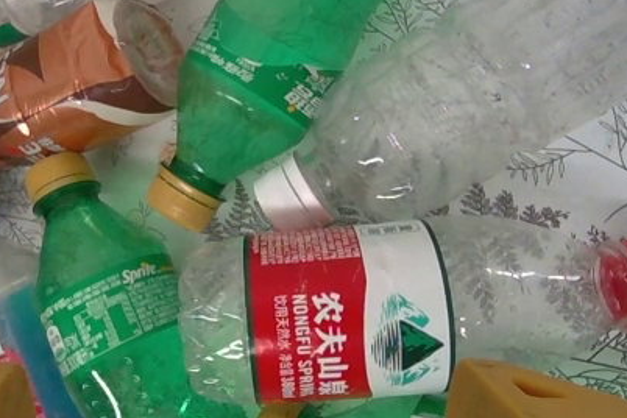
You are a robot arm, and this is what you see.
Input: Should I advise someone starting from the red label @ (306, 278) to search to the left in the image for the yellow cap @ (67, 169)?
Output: yes
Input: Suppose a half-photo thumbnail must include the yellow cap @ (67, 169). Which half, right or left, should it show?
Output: left
